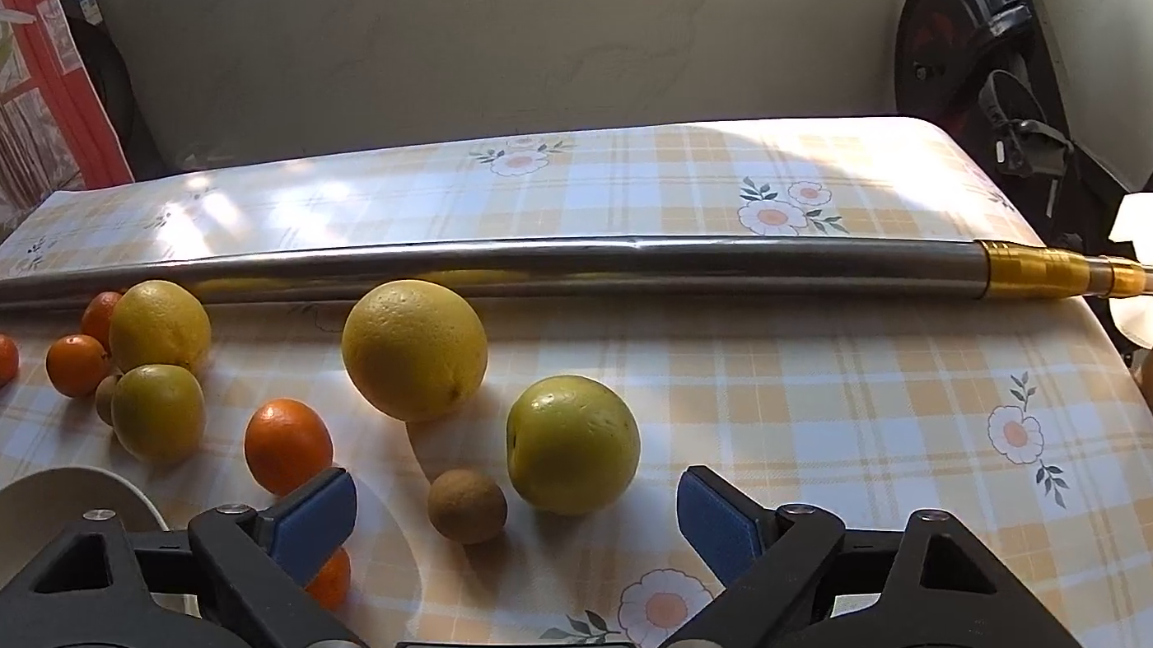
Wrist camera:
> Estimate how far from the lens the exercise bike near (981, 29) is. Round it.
Approximately 26 inches.
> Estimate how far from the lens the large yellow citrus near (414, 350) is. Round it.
Approximately 9 inches.
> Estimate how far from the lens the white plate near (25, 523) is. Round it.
Approximately 9 inches.
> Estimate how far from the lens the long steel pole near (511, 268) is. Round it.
Approximately 11 inches.
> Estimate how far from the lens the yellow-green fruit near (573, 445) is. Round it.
Approximately 7 inches.
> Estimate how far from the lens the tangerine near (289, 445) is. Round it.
Approximately 9 inches.
